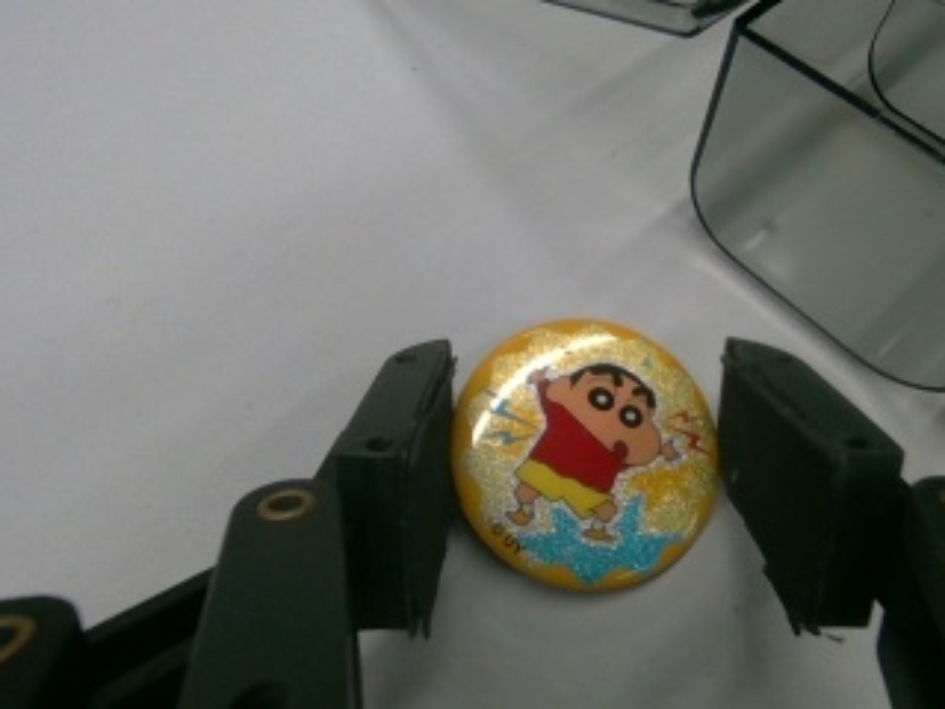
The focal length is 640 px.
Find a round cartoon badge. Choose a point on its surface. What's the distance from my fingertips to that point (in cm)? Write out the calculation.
Where the fingertips would meet: pixel (577, 397), depth ≈ 11.4 cm
Round cartoon badge: pixel (586, 447), depth ≈ 8.8 cm
Ahead = object depth − fingertip depth = 8.8 − 11.4 = -2.6 cm
Right of the fingertips ≈ -0.1 cm
Down from the fingertips ≈ 0.5 cm
Distance = √(ahead² + right² + down²) = √((-2.6)² + (-0.1)² + 0.5²) = 2.6 cm
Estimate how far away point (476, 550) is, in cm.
9.3
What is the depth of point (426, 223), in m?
0.13
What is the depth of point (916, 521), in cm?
6.3
